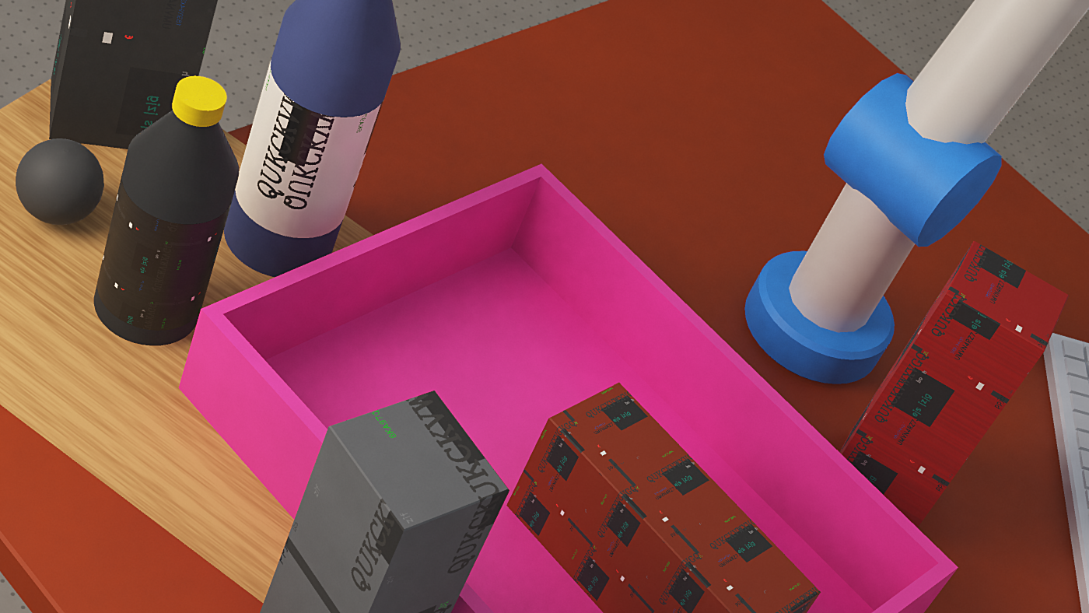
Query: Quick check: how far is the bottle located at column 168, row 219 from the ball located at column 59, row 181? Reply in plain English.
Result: They're about 12 cm apart.
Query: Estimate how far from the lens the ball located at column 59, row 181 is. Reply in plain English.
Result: It's 132 cm away.
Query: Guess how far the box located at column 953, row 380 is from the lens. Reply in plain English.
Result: Maybe 131 cm.
